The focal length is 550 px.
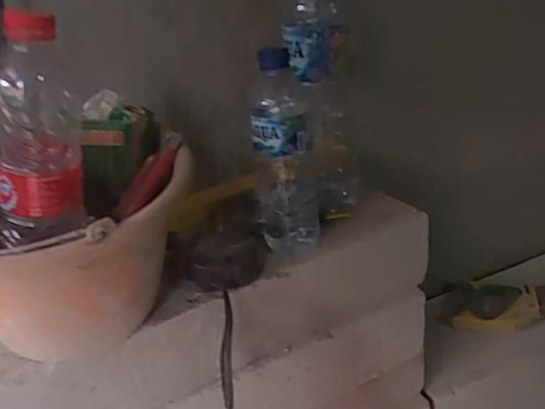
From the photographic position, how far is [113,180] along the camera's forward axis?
507 millimetres

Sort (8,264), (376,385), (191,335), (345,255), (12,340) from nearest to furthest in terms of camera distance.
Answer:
(8,264), (12,340), (191,335), (345,255), (376,385)

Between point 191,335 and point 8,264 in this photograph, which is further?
point 191,335

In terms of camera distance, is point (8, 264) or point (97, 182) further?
point (97, 182)

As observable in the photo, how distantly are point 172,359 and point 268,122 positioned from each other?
0.262 metres

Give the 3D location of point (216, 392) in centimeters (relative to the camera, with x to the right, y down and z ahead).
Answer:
(-6.1, 20.5, 59.9)

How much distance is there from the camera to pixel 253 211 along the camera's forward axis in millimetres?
704

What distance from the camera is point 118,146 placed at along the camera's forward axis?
1.673 ft

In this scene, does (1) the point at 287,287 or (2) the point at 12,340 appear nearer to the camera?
(2) the point at 12,340

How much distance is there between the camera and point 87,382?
52.2cm

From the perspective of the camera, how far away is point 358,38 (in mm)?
613

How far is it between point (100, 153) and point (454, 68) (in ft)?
2.071

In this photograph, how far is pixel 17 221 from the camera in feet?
1.322

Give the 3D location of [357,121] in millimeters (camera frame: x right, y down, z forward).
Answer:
(124, -120, 796)

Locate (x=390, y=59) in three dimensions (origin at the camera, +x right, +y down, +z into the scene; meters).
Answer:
(0.148, -0.183, 0.691)

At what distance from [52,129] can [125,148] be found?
9.4 cm

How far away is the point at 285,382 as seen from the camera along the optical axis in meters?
0.647

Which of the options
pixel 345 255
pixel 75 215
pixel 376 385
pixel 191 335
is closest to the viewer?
pixel 75 215

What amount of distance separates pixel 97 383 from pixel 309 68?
397 mm

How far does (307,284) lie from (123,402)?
9.00 inches

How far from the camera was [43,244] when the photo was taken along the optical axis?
15.22 inches

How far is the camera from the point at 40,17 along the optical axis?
1.139ft

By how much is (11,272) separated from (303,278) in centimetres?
31.6
